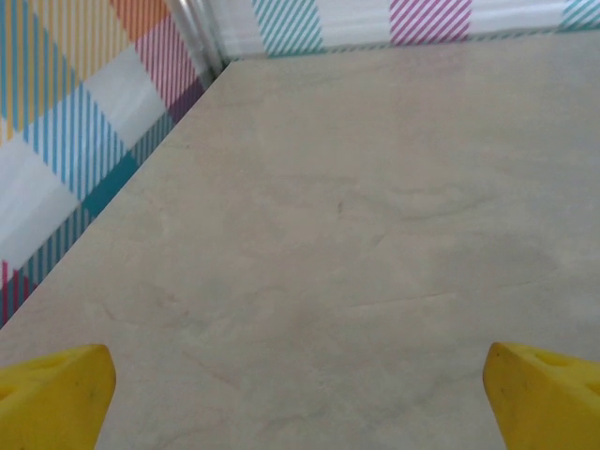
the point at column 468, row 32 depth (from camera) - 41.6 centimeters
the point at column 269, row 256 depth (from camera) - 25.6 centimeters
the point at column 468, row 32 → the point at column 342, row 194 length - 28.8 centimeters
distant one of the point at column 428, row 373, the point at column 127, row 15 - the point at column 127, row 15
